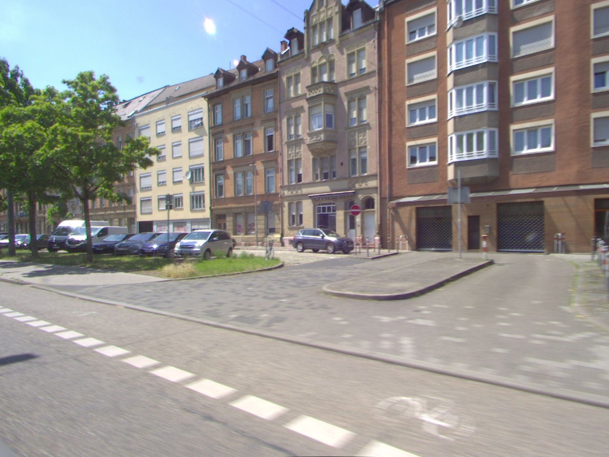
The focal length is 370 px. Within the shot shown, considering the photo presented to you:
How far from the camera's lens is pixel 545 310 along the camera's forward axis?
6.81 metres

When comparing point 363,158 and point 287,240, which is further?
point 287,240

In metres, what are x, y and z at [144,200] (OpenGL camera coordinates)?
(-19.13, 3.29, -46.35)

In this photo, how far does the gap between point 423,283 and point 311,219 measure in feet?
70.3

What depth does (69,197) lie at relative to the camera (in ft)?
75.7

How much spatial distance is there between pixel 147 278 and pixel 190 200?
96.0ft

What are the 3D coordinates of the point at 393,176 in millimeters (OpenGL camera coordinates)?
(6231, 3477, -25690)

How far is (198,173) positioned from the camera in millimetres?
40412

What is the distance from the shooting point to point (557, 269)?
520 inches

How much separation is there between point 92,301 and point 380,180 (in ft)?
67.8

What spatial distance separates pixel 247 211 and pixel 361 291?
2819 centimetres

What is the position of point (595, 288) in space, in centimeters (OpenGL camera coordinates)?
(696, -137, -850)

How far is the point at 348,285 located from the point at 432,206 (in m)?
16.4

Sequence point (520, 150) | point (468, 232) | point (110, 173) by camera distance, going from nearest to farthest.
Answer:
point (110, 173)
point (520, 150)
point (468, 232)

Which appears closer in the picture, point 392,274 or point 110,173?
point 392,274

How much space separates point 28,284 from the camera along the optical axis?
12.6 metres

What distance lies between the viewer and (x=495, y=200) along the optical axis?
20.0 metres

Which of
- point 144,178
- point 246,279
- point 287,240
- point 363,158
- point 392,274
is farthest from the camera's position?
point 144,178

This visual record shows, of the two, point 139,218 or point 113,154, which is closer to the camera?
point 113,154

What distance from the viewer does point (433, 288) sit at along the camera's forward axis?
936 centimetres

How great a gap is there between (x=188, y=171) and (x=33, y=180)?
22568mm

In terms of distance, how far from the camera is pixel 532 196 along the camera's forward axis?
61.9ft

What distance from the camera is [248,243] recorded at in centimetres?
3559
